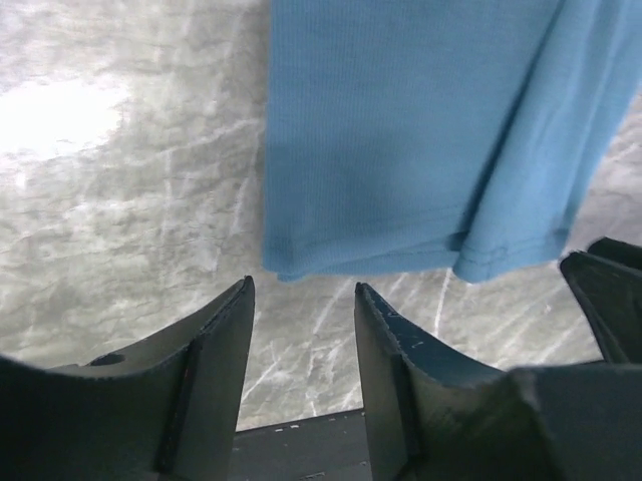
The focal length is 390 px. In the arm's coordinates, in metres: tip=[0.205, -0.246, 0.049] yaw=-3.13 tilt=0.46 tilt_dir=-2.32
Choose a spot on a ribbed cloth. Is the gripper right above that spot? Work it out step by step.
Ribbed cloth: at (439, 132)
Going straight down, the gripper lands at: (287, 253)
Error right in the image: about 0.070 m
Error up in the image: about 0.046 m
Image right, in the arm's axes = (cos(yaw), sin(yaw)) = (cos(-3.13), sin(-3.13)) = (-1.000, -0.012)
Image up, in the arm's axes = (-sin(yaw), cos(yaw)) = (0.012, -1.000)
Move = error right * image right + error up * image up = 0.070 * (-1.000, -0.012) + 0.046 * (0.012, -1.000) = (-0.069, -0.047) m
Goal = tip + move = (0.205, -0.246) + (-0.069, -0.047) = (0.136, -0.293) m
Length of the move = sqrt((-0.069)^2 + (-0.047)^2) = 0.083 m
Lined up (within 0.02 m)? 0.083 >= 0.02, so no
